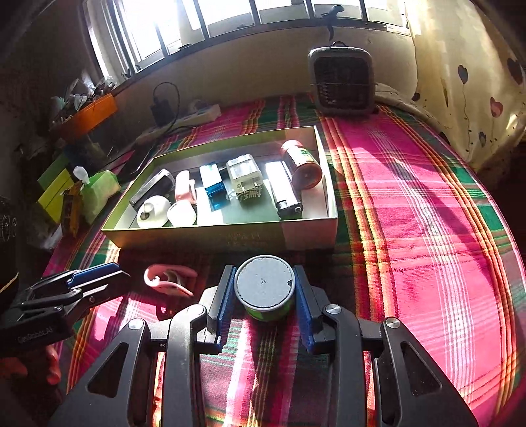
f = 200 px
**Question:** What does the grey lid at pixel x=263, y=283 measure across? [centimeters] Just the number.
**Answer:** 2.9

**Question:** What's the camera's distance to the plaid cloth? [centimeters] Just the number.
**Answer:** 12.2

